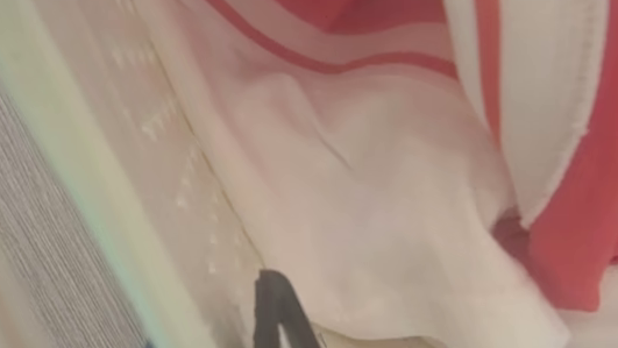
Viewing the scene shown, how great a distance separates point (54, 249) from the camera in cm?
37.7

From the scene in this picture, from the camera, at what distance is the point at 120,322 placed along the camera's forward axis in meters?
0.38

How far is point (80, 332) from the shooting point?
1.270 ft

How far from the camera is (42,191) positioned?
1.213 feet

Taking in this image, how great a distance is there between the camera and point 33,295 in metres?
0.38
